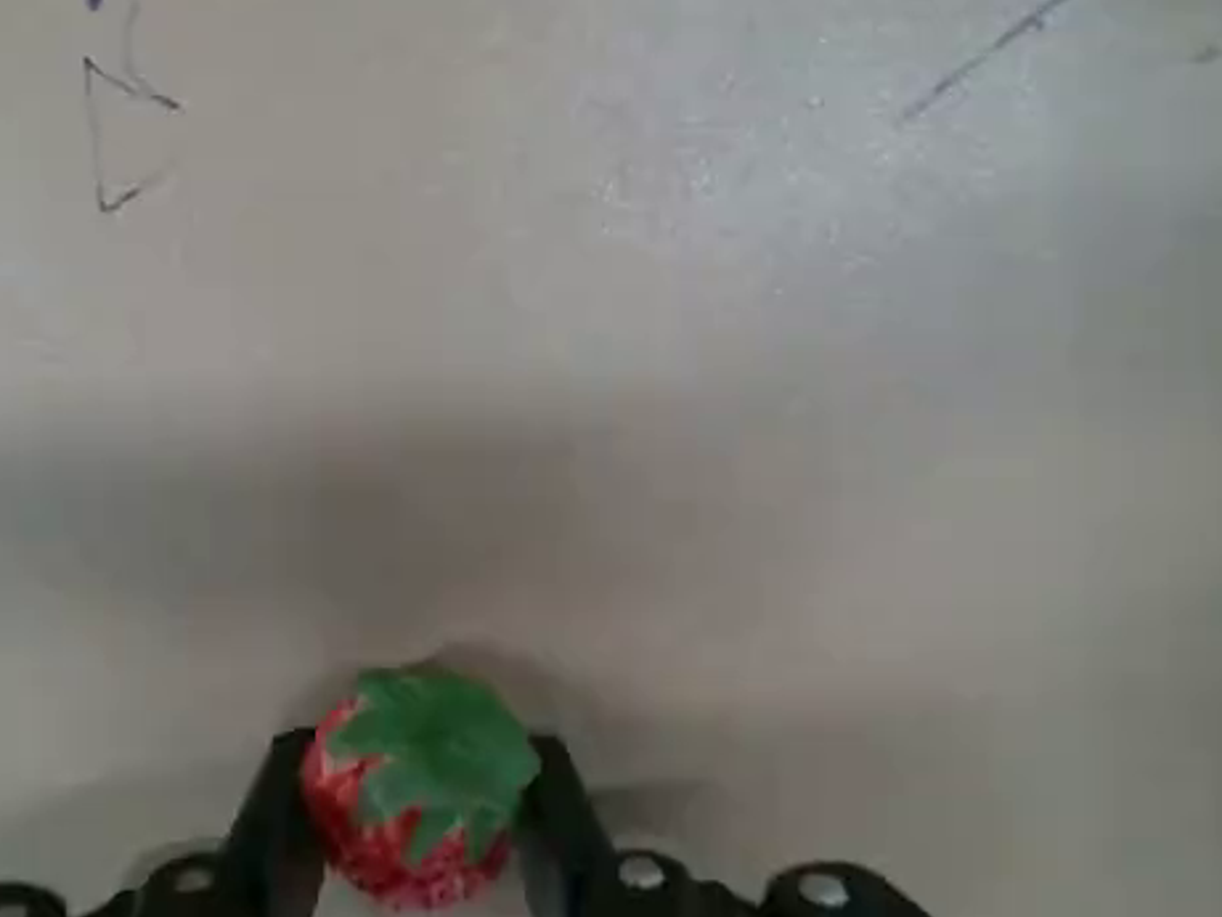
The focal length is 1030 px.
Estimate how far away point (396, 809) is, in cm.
12.6
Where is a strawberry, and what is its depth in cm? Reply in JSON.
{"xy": [422, 764], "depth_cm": 12.9}
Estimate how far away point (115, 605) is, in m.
0.15
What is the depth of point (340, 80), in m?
0.15
